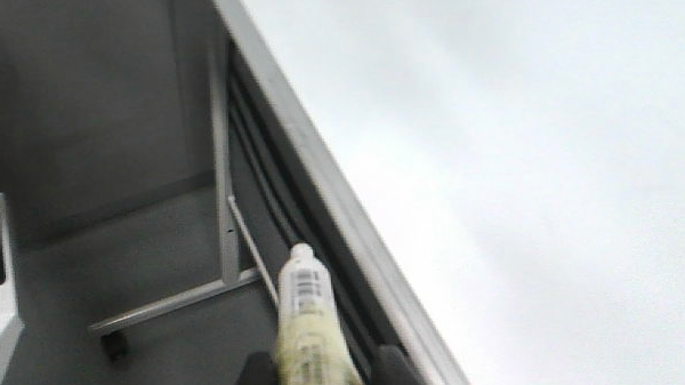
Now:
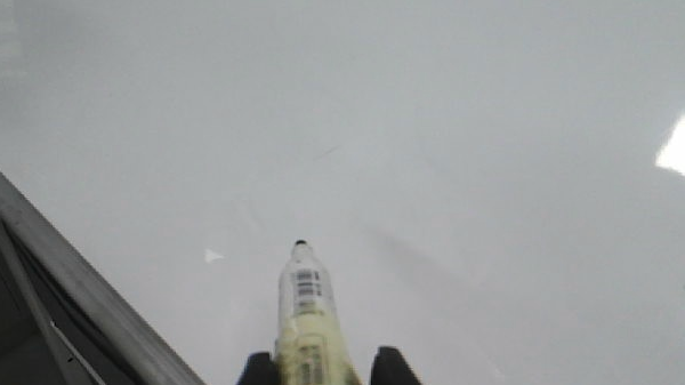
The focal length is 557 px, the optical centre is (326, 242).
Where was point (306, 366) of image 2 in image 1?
moved
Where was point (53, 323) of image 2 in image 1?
[231, 198]
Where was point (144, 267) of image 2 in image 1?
[417, 230]
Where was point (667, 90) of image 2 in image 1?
out of view
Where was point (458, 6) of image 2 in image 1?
out of view
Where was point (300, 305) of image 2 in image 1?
moved
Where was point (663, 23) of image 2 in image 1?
out of view
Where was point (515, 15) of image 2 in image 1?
out of view
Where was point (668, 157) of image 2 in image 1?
out of view
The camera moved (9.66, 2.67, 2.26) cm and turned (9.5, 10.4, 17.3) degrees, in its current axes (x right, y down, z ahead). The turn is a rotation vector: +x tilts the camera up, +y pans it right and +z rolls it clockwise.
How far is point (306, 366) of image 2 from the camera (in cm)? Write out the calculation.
Match in image 1: it moved, so can't triangulate
Depth by eye: about 10.6 cm
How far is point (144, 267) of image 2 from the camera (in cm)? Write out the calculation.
Match in image 1: (417, 230)
Lens distortion: small
With the camera's turn undone = (417, 230) rotated by (-9.5, -10.4, -17.3) degrees = (323, 310)
Parallax in x = 323 - 144 = 179 px
Pixels from centre = 323 - 326 = -3 px
Depth = (focal length * move right - pixels from centre * move ahead) / parallax = (557 * 9.66 - (-3) * 2.26) / 179 = (5380.62 - (-6.78)) / 179 = 5387.4 / 179 = 30.1 cm
